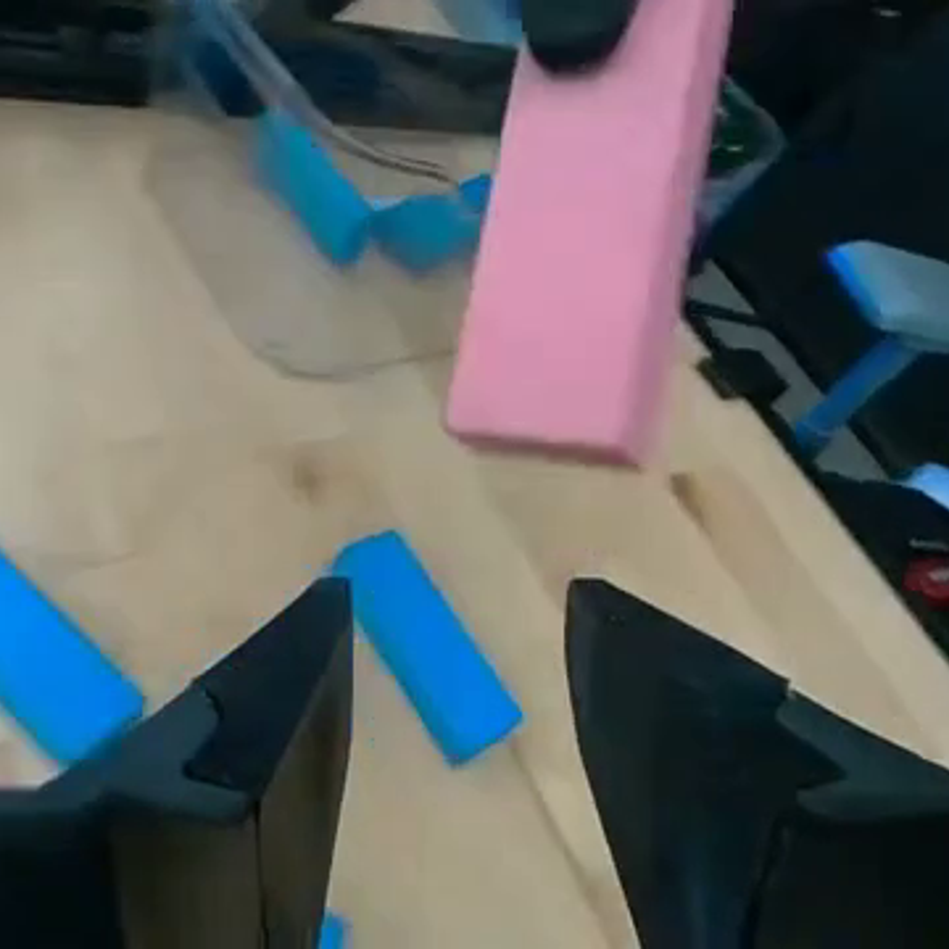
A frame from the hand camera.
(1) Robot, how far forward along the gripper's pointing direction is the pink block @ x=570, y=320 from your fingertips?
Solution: About 0.9 cm
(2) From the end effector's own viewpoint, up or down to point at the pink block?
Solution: Up
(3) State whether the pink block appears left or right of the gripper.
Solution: Right
